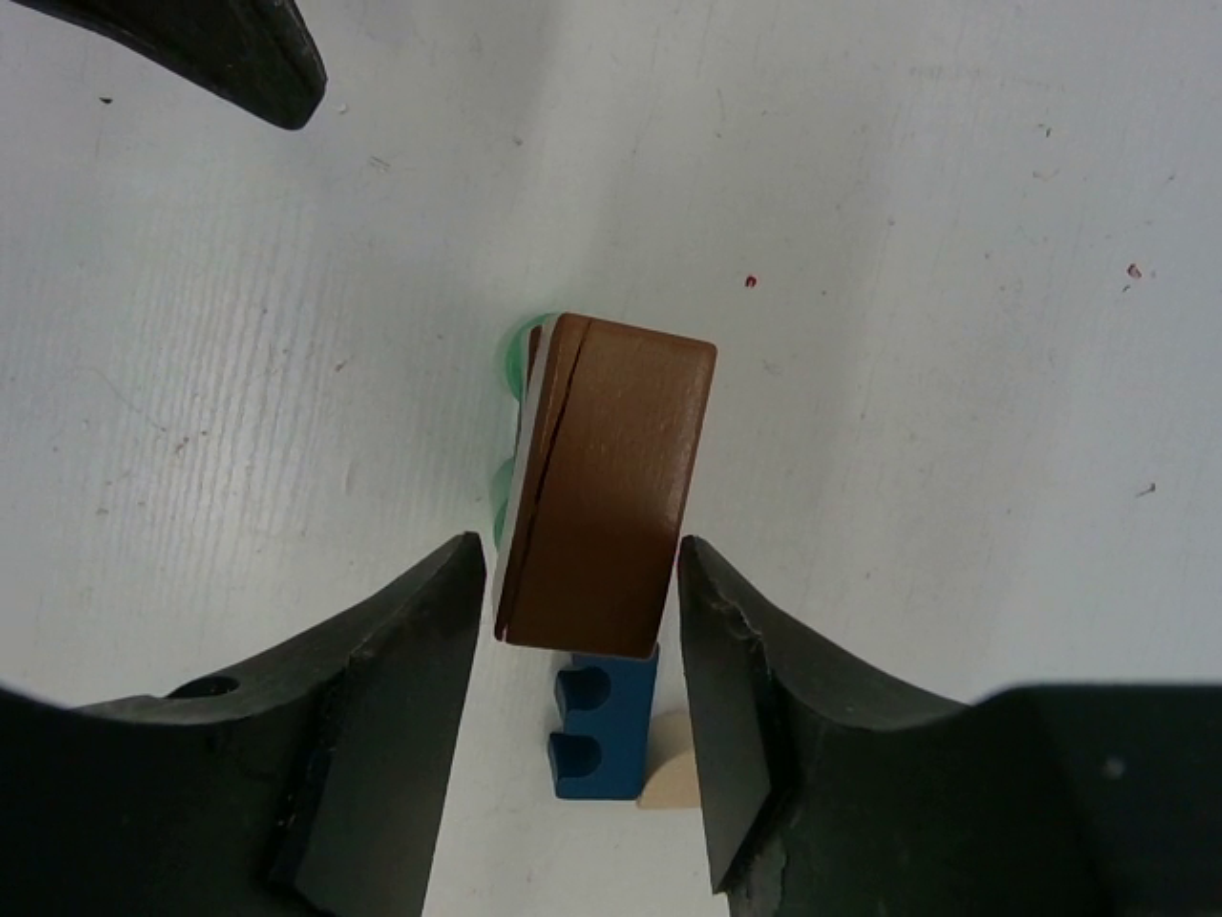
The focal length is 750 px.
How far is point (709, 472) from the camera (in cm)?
27.8
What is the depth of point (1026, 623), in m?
0.315
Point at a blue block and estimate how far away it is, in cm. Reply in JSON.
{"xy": [604, 696], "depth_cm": 25.4}
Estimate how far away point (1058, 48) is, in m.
0.276
